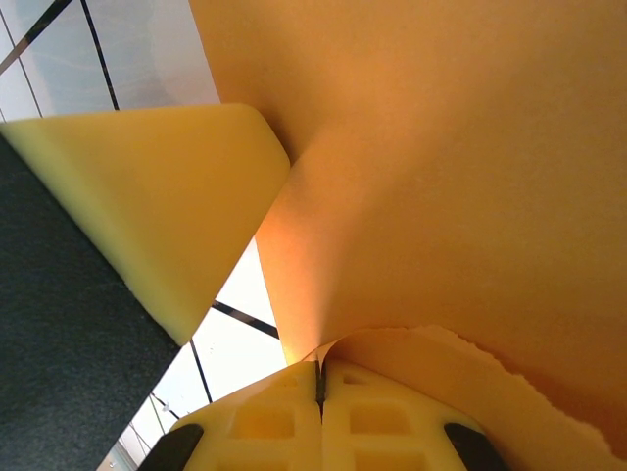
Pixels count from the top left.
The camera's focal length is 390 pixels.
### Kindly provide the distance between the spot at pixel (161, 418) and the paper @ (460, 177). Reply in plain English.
It's about 26.9cm.

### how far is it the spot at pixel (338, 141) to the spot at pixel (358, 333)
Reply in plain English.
Straight line: 3.8cm.

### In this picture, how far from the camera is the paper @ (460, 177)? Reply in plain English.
That's 5.3cm.

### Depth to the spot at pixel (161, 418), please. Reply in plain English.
Maybe 25.6cm.

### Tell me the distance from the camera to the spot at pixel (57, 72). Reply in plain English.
Its depth is about 15.3cm.

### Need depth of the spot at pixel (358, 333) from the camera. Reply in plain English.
About 7.9cm from the camera.

